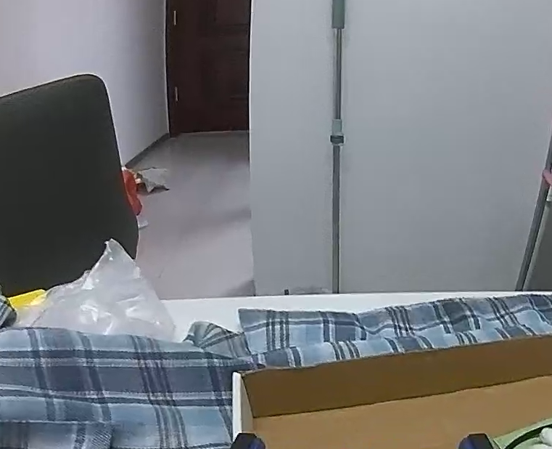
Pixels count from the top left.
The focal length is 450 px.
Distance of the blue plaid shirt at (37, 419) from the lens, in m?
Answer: Approximately 0.185 m
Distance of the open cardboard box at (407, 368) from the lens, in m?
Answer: Approximately 0.248 m
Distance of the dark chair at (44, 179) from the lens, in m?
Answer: Approximately 0.830 m
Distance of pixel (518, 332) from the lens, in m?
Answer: Approximately 0.319 m
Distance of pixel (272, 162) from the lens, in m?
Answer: Approximately 1.327 m
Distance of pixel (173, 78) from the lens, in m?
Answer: Approximately 3.853 m
